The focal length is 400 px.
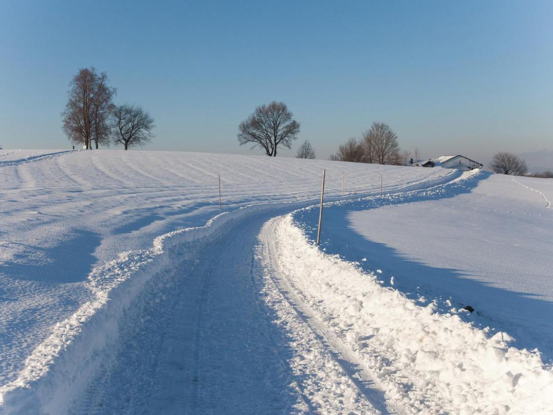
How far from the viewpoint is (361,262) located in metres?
9.10

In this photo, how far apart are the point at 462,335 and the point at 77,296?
18.6 ft

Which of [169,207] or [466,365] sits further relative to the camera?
[169,207]

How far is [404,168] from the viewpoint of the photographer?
5694 centimetres

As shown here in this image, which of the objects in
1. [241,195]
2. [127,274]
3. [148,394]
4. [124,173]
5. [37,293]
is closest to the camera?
[148,394]

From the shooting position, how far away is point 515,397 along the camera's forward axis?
389 centimetres

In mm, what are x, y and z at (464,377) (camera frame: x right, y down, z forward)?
(2064, 1865, 4437)

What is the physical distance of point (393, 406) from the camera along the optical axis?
13.8 ft

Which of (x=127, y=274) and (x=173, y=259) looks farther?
(x=173, y=259)

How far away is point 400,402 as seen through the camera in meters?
4.27

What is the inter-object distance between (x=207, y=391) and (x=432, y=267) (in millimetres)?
7155

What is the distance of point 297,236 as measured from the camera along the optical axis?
12.8 meters

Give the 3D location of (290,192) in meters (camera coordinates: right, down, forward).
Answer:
(1.10, -1.20, 31.63)

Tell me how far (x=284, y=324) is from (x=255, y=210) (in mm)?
15687

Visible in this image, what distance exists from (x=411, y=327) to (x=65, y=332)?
4.48 meters

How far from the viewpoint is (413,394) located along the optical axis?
442 centimetres

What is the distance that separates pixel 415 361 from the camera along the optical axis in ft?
16.5

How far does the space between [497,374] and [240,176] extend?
36.7 metres

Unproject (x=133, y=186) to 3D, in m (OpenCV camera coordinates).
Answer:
(-9.86, -1.42, 27.85)

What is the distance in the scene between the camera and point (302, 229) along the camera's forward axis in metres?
14.0

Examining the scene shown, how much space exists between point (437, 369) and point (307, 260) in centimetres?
545

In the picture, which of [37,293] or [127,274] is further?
[127,274]

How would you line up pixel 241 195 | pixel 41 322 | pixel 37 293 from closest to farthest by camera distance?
pixel 41 322 < pixel 37 293 < pixel 241 195
